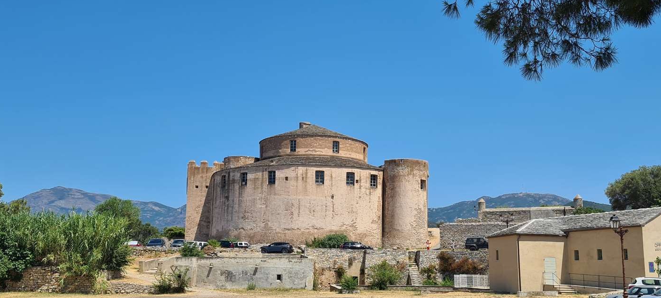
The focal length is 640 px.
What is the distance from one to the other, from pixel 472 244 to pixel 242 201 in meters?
20.2

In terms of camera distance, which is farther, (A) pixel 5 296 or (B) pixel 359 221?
(B) pixel 359 221

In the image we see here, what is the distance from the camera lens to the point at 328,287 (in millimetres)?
43665

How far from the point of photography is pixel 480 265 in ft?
152

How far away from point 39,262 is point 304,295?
13.2 meters

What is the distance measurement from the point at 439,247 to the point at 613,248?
27.4 meters

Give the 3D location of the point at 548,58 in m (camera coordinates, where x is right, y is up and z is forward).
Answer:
(4.74, 1.96, 13.87)

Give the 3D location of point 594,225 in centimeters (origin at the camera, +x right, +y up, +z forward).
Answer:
(1469, -424, 3560)

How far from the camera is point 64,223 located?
32867 millimetres

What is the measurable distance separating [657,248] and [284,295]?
19.2 meters

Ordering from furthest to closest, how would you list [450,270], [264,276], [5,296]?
[450,270], [264,276], [5,296]

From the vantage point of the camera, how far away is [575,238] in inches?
1436

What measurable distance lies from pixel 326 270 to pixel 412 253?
22.4 feet

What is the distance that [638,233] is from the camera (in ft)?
106

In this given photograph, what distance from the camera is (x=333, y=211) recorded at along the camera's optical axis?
56.2 meters

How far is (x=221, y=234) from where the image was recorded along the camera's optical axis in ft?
193

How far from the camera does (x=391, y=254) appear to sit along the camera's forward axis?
4707 cm

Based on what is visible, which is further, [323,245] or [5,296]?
[323,245]

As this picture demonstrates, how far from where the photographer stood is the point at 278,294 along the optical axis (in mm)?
33794

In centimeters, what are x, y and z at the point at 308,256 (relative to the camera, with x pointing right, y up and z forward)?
(-157, -753, 4555)

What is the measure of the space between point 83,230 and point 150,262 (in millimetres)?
9412

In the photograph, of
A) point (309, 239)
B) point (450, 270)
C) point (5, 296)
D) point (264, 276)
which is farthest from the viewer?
point (309, 239)

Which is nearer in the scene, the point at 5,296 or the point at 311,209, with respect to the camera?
the point at 5,296
